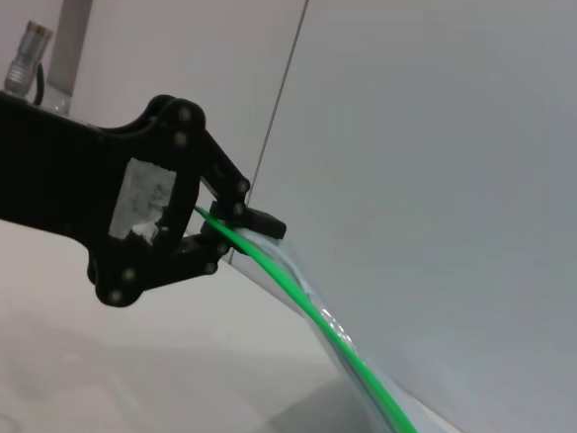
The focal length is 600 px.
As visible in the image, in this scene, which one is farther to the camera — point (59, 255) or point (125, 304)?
point (59, 255)

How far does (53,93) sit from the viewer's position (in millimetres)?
995

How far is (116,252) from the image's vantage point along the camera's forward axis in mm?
226

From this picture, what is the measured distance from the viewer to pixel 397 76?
473mm

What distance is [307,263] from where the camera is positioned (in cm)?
53.8

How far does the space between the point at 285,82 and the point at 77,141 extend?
38.1 cm

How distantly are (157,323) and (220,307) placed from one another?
2.90 inches

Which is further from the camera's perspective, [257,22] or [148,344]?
[257,22]

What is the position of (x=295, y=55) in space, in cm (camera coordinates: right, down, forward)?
(0.7, -15.0, 56.1)

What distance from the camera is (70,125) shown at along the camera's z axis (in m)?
0.207

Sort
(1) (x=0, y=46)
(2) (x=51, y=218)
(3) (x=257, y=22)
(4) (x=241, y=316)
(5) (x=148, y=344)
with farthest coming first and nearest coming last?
(1) (x=0, y=46), (3) (x=257, y=22), (4) (x=241, y=316), (5) (x=148, y=344), (2) (x=51, y=218)

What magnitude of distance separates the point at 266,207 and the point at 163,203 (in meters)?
0.355

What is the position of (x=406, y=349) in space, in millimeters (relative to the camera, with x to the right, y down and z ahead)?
(91, 102, 459)

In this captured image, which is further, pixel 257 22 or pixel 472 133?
pixel 257 22

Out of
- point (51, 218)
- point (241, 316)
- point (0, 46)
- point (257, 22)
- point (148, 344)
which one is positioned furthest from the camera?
point (0, 46)

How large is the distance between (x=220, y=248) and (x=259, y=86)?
0.377 metres

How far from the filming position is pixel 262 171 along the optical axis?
1.937 ft

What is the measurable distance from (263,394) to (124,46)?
23.40 inches

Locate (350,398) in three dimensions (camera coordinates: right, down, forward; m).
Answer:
(0.042, 0.123, 0.403)

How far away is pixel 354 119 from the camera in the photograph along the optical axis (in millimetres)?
505

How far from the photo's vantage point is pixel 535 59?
1.299ft

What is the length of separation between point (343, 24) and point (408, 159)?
0.462 ft

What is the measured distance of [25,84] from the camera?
8.29 inches
